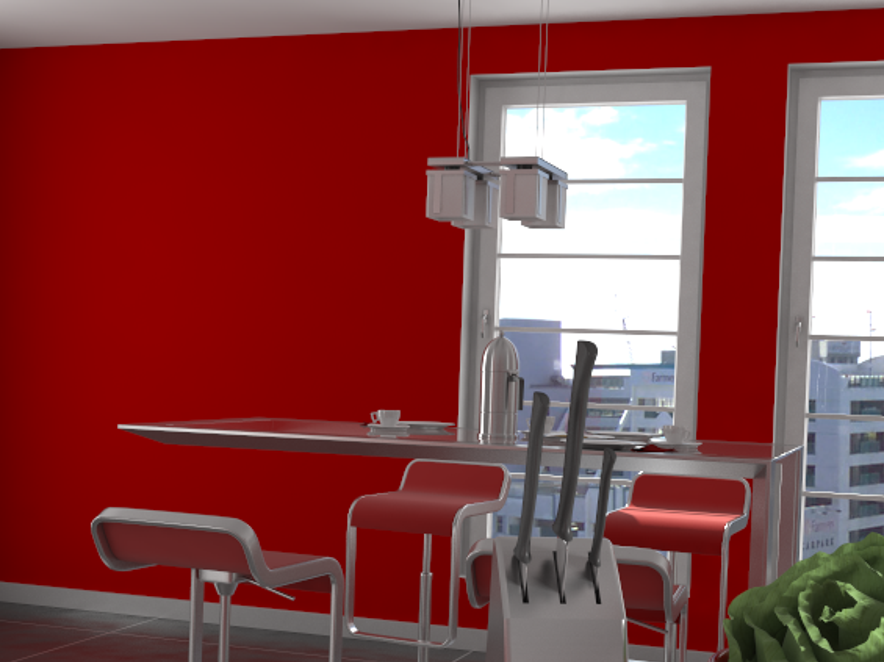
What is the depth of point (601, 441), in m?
3.379
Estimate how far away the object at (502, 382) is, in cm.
371.5
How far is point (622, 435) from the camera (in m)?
3.889
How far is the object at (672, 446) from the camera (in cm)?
351.8
